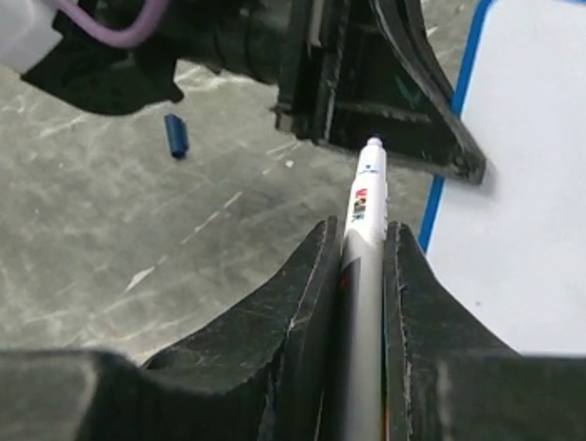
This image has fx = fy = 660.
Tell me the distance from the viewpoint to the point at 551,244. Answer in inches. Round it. 12 inches.
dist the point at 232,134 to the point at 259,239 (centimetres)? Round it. 11 centimetres.
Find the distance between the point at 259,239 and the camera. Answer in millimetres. 496 millimetres.
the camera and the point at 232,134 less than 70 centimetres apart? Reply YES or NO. YES.
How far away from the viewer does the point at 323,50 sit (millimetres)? 315 millimetres.
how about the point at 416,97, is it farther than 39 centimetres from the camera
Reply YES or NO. NO.
